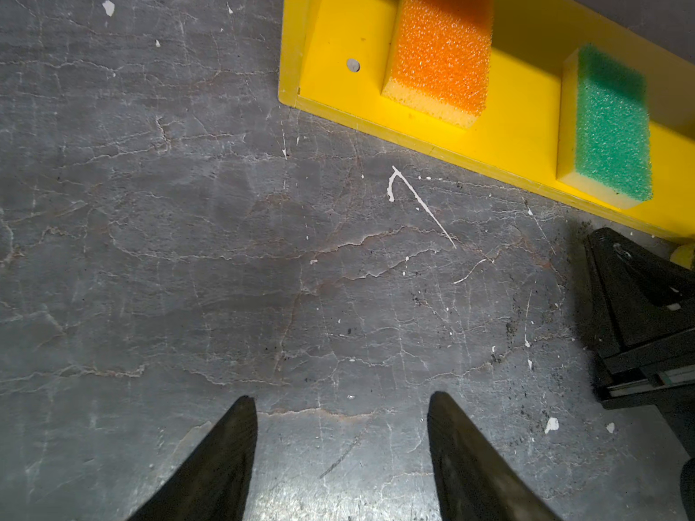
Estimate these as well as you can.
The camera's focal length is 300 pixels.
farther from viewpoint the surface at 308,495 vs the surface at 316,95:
surface at 316,95
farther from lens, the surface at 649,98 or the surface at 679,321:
surface at 649,98
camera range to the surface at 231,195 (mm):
175
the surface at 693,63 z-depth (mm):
339
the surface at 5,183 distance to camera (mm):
146
